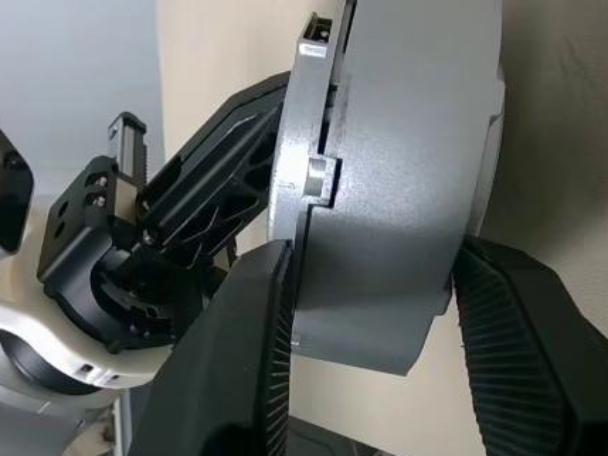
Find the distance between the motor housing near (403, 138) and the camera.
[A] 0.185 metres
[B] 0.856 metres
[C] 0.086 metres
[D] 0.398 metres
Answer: C
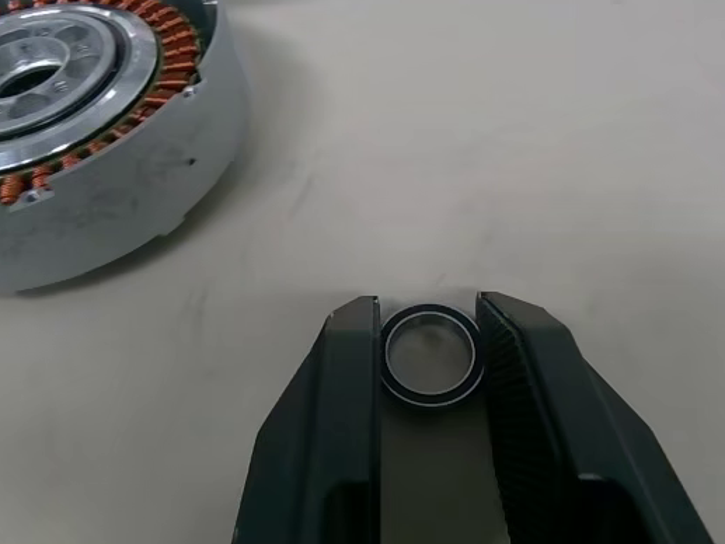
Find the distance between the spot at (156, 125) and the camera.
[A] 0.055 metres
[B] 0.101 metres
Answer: B
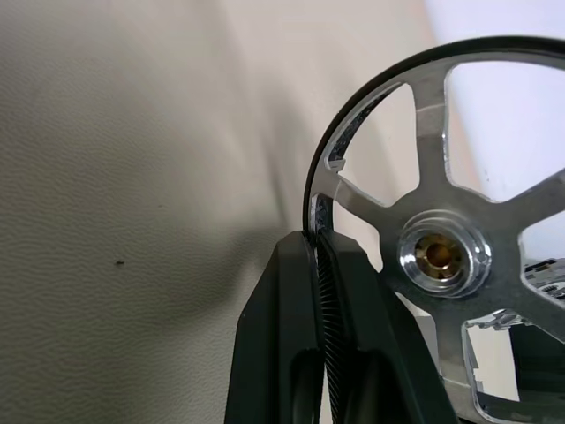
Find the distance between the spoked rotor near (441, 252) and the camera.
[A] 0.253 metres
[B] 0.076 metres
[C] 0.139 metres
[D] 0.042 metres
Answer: B
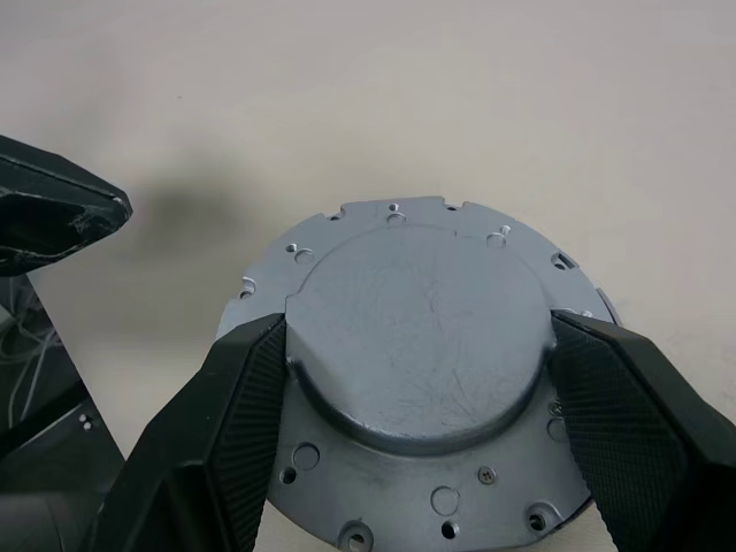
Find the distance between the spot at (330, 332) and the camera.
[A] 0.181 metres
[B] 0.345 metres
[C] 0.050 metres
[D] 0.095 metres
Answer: D
